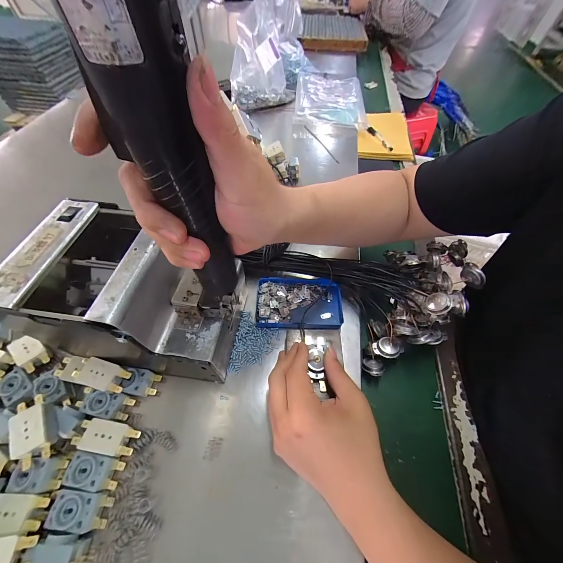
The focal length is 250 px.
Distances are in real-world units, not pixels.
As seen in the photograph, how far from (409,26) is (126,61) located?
142.4 centimetres

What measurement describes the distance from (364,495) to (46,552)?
0.836 feet

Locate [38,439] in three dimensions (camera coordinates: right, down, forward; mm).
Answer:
(-218, 141, 222)

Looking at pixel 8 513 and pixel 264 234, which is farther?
pixel 8 513

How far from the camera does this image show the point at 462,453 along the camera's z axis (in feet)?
0.88

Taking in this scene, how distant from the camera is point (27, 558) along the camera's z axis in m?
0.19

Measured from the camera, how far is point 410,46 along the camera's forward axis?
3.479ft

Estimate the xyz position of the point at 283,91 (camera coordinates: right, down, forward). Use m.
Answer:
(0.006, -0.530, 0.692)

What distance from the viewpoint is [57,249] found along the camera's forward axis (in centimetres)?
21.5

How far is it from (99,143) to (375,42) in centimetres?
163.2

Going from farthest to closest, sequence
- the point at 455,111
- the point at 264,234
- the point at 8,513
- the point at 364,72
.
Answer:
1. the point at 455,111
2. the point at 364,72
3. the point at 8,513
4. the point at 264,234

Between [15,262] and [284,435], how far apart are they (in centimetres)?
26.6

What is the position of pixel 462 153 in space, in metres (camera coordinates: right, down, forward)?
(0.196, -0.138, 0.268)

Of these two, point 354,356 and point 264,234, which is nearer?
point 264,234

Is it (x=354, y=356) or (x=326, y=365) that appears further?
(x=354, y=356)

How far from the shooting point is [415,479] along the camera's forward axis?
0.26m

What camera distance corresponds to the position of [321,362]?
259 millimetres

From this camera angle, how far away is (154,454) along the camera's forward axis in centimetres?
25.5

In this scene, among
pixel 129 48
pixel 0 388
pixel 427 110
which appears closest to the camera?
pixel 129 48

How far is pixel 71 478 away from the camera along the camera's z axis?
0.23 m

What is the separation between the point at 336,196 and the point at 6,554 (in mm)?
391

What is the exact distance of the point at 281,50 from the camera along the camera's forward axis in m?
0.75
